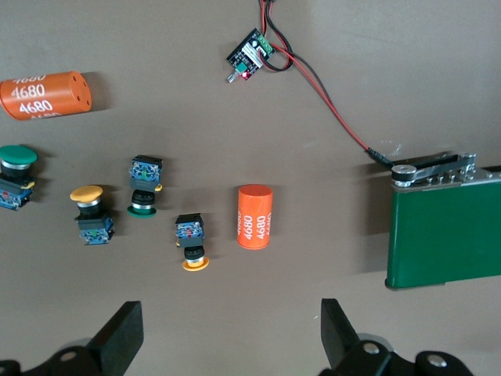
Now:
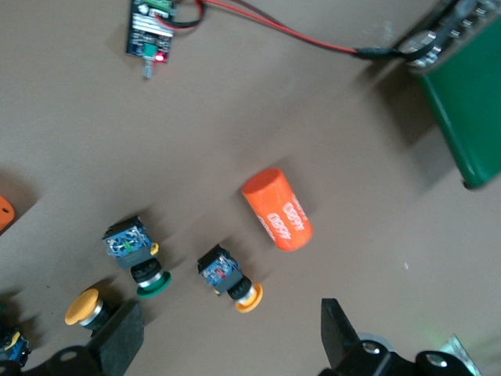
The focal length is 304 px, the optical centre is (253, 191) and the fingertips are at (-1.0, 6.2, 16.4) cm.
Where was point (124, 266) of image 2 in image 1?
[132, 186]
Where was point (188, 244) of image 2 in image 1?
[180, 200]
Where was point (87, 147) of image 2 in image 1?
[162, 97]
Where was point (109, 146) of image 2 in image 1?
[176, 105]
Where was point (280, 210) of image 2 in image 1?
[255, 217]
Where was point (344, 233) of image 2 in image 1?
[287, 263]
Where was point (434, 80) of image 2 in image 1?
[401, 198]
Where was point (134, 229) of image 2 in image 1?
[155, 167]
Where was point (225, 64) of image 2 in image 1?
[281, 104]
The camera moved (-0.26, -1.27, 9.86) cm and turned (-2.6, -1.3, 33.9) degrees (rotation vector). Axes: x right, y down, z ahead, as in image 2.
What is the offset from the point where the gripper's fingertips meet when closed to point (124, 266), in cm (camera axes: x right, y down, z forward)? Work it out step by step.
Same point in image 1: (132, 186)
Lens distortion: small
Corrected for the turn = (132, 186) rotated by (2.6, 1.3, -33.9) degrees = (154, 239)
Disparity in x = 154 − 124 = 30 px
Pixels from centre = 154 − 253 = -99 px
Depth = (focal length × move right − pixels from centre × move ahead) / disparity = (304 × (-0.26) − (-99) × 9.86) / 30 = (-79.04 − (-976.14)) / 30 = 897.1 / 30 = 29.9 cm
Right of the camera ≈ -12.8 cm
Down from the camera ≈ 7.5 cm
From the fingertips = (right, down, depth) − fingertips = (-12.8, 7.5, 29.9) − (-1.0, 6.2, 16.4) = (-11.8, 1.3, 13.5) cm
Between the fingers? no
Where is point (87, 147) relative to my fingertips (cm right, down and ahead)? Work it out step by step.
Same point in image 1: (162, 97)
Lens distortion: small
Corrected for the turn = (162, 97) rotated by (2.6, 1.3, -33.9) degrees = (127, 149)
Disparity in x = 127 − 87 = 40 px
Pixels from centre = 127 − 253 = -126 px
Depth = (focal length × move right − pixels from centre × move ahead) / disparity = (304 × (-0.26) − (-126) × 9.86) / 40 = (-79.04 − (-1242.36)) / 40 = 1163.32 / 40 = 29.1 cm
Right of the camera ≈ -16.1 cm
Down from the camera ≈ -4.2 cm
From the fingertips = (right, down, depth) − fingertips = (-16.1, -4.2, 29.1) − (-1.0, 6.2, 16.4) = (-15.1, -10.4, 12.7) cm
Between the fingers? no
